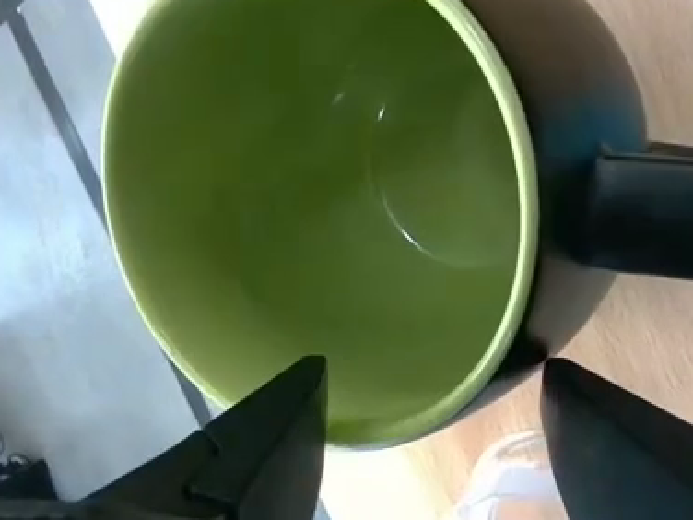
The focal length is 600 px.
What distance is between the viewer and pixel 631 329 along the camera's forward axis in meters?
0.178

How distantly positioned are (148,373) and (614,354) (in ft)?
5.768

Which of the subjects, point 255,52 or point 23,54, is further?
point 23,54

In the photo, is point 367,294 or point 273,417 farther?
point 367,294

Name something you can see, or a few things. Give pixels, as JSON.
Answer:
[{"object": "tiny clear glass cup", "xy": [524, 519]}]

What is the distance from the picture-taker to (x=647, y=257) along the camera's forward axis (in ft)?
0.276

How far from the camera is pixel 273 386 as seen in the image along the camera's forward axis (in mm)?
89

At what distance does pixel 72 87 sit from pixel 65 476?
1336mm

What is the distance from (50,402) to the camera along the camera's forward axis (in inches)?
81.26

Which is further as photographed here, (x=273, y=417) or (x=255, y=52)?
(x=255, y=52)

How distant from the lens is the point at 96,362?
1.889 meters

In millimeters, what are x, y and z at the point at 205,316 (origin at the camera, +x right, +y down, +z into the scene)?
(-31, 12, 133)

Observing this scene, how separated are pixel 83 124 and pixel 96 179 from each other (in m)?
0.148

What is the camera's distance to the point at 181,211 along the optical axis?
136 millimetres

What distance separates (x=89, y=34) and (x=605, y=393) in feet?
5.726

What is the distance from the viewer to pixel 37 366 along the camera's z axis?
2.042 meters

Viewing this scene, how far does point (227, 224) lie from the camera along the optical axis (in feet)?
0.472

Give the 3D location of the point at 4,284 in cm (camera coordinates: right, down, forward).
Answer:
(-110.6, 8.3, 201.3)
